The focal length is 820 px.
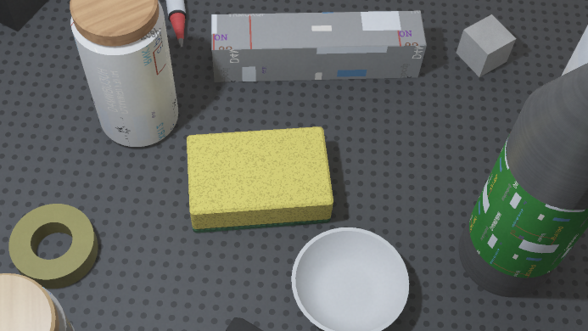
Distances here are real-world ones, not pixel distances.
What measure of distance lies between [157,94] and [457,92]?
27.5 cm

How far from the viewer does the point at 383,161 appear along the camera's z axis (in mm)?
709

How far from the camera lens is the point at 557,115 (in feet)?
1.578

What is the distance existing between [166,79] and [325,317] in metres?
0.224

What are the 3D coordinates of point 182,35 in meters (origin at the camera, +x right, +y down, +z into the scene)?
(-0.102, -0.120, 0.758)

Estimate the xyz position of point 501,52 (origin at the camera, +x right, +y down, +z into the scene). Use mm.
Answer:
(187, -102, 743)

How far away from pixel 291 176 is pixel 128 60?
157 mm

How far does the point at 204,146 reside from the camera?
0.669 meters

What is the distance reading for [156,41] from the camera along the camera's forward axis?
606mm

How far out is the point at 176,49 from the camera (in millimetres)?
762

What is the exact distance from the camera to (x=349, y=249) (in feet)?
2.145

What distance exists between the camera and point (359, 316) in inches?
24.93

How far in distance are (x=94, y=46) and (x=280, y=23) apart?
0.187 m

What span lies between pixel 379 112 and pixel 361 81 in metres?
0.037

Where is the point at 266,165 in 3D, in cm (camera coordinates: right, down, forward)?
(-2.2, 0.0, 66.2)

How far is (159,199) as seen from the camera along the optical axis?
0.683 meters

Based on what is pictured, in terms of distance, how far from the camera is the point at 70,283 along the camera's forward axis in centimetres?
63.9
